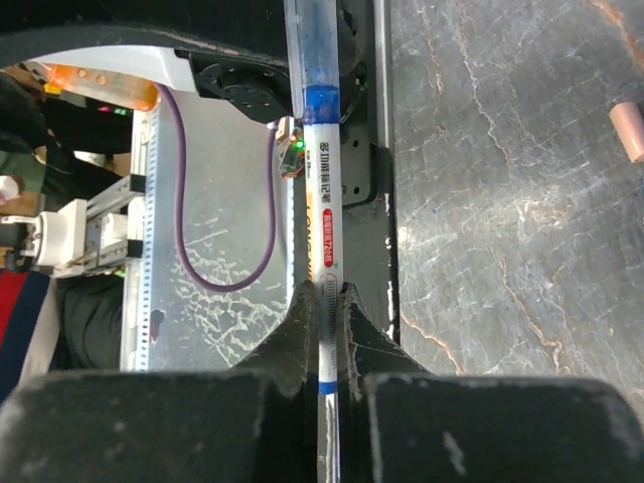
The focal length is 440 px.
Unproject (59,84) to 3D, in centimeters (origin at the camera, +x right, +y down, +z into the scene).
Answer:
(-37.2, -22.4, 62.6)

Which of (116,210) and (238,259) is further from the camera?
(116,210)

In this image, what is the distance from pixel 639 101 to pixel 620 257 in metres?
0.082

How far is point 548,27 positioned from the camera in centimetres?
25.9

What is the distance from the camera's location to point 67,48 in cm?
13.3

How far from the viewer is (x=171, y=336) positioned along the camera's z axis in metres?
0.602

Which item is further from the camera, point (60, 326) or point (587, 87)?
point (60, 326)

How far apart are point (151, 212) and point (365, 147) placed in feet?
1.526

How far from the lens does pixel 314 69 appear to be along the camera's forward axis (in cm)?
12.7

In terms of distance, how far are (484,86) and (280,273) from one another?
0.816ft

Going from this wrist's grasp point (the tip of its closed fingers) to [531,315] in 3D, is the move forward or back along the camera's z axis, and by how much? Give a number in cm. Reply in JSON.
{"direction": "forward", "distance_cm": 10.3}

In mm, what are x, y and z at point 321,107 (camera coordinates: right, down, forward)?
(0, -40, 129)

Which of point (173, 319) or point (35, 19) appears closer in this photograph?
point (35, 19)

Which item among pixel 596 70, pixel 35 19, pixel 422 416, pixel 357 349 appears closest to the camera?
pixel 422 416

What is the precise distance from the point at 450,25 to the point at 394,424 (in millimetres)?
341

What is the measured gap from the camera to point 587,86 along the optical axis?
24.0 cm

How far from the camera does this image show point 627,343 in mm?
215

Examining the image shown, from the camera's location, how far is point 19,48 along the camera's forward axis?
4.91 inches

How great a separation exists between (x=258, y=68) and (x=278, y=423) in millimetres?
267

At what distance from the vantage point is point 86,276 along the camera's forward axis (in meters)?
0.949

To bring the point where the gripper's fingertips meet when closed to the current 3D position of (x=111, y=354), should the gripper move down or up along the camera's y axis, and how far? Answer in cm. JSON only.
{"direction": "down", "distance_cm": 19.0}

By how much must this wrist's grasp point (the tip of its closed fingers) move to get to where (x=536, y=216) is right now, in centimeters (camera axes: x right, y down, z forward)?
(12.5, -3.2, 10.6)

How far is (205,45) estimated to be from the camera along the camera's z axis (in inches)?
5.35

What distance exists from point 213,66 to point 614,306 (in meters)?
0.266

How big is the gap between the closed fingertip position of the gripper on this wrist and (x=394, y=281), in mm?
191

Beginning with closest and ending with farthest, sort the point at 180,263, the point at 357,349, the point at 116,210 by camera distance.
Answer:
the point at 357,349
the point at 180,263
the point at 116,210

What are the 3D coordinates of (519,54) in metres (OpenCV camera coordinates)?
(0.126, -0.119, 0.271)
